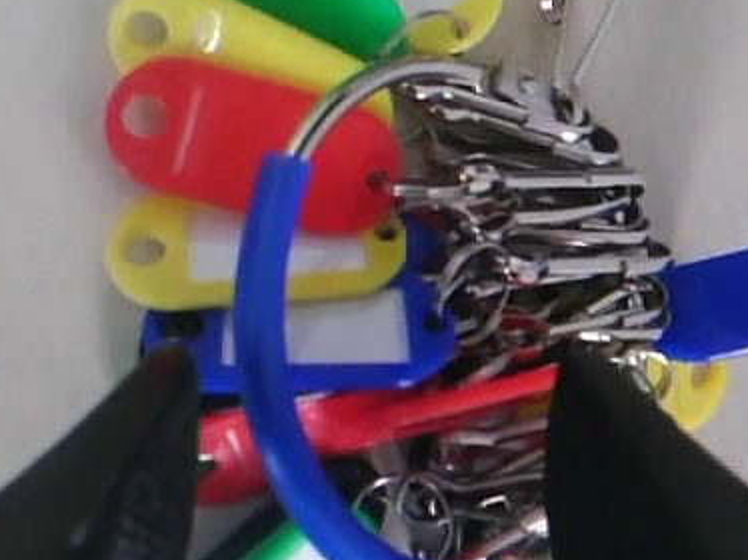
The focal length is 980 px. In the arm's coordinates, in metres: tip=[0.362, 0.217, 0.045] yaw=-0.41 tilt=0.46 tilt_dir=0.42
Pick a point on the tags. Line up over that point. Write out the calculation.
Tags: at (231, 129)
Where the gripper would land: (321, 369)
Error right in the picture ~ -0.012 m
Error up in the picture ~ 0.035 m
Picture right, in the arm's axes = (cos(yaw), sin(yaw)) = (cos(-0.41), sin(-0.41)) = (0.917, -0.399)
Picture up, in the arm's axes = (-sin(yaw), cos(yaw)) = (0.399, 0.917)
Move = error right * picture right + error up * picture up = -0.012 * (0.917, -0.399) + 0.035 * (0.399, 0.917) = (0.003, 0.037) m
Target = tip + move = (0.362, 0.217) + (0.003, 0.037) = (0.365, 0.254) m
Length of the move = sqrt(0.003**2 + 0.037**2) = 0.037 m
Lined up already (within 0.02 m)? 0.037 >= 0.02, so no
